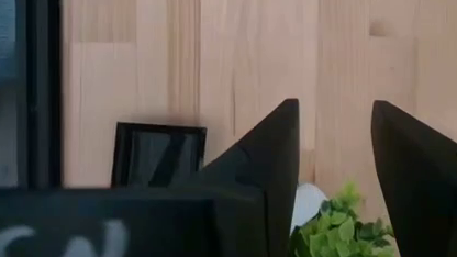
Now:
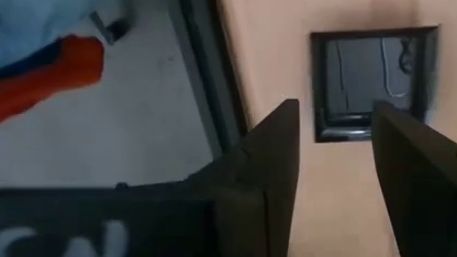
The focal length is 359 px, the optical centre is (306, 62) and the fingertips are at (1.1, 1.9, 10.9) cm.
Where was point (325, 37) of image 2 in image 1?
[131, 128]
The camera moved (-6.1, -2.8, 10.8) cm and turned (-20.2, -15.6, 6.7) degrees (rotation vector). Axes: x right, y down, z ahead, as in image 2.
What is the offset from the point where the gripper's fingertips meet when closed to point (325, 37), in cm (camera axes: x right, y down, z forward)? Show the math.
Same point in image 1: (131, 128)
Lens distortion: small
With the camera's turn undone = (131, 128) rotated by (20.2, 15.6, -6.7) degrees = (243, 12)
Shift in x = 243 - 325 = -82 px
Pixels from centre = 243 - 306 = -63 px
Depth = (focal length * move right - pixels from centre * move ahead) / shift = (359 * (-6.1) - (-63) * 10.8) / (-82) = (-2189.9 - (-680.4)) / (-82) = -1509.5 / (-82) = 18.4 cm
Right of the camera = (x - centre x) * depth / focal length = (325 - 306) * 18.4 / 359 = 1.0 cm
Down from the camera = (y - centre y) * depth / focal length = (37 - 62) * 18.4 / 359 = -1.3 cm
From the fingertips = (right, down, depth) - fingertips = (1.0, -1.3, 18.4) - (1.1, 1.9, 10.9) = (-0.1, -3.2, 7.5) cm
If I closed now, would that point be between the fingertips? no
